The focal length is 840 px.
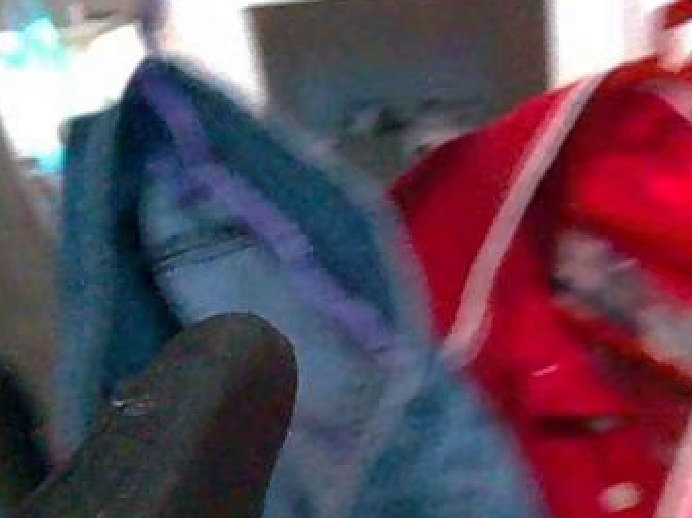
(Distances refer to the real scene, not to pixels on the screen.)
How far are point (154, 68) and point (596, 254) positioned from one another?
0.587ft

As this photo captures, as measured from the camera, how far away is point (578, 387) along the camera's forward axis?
32.0 cm

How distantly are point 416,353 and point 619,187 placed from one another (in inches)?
4.80

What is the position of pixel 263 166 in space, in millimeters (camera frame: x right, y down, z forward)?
(-27, -31, 293)

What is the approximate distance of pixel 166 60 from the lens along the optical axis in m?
0.30

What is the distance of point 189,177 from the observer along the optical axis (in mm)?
310

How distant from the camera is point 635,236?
0.31 metres

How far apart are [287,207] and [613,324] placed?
13.3 centimetres

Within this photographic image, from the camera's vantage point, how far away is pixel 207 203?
30.8cm

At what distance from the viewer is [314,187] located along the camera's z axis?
0.28 m

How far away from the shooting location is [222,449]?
0.08 meters

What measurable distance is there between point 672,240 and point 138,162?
0.20 meters

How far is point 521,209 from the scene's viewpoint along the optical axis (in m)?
0.34

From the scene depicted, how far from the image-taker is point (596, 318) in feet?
1.06

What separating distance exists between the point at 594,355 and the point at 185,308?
15.6 cm

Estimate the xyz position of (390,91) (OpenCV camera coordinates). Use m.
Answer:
(0.043, -0.158, 0.801)

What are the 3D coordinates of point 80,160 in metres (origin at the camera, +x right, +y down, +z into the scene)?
(-0.095, -0.035, 0.320)
